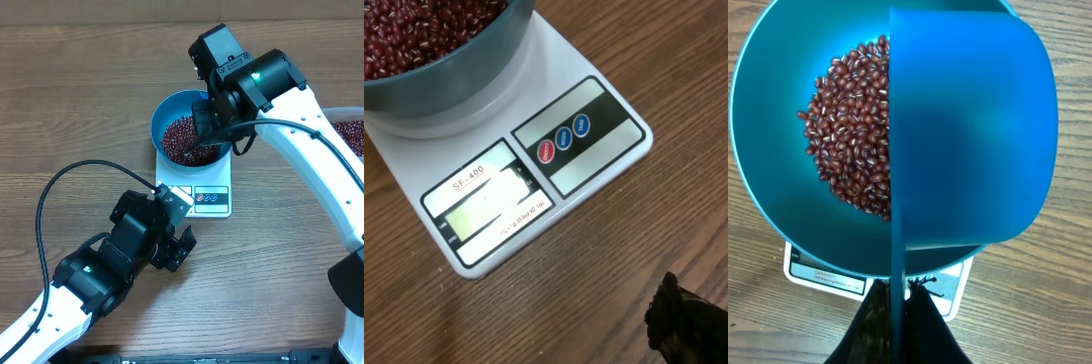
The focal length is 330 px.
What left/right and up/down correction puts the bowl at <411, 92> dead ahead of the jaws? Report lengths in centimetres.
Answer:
left: 4.2 cm and up: 4.3 cm
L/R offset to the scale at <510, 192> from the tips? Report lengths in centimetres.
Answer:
right: 0.6 cm
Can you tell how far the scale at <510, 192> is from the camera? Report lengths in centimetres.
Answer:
20.5 cm
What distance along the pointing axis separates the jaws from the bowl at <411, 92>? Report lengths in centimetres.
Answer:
8.7 cm
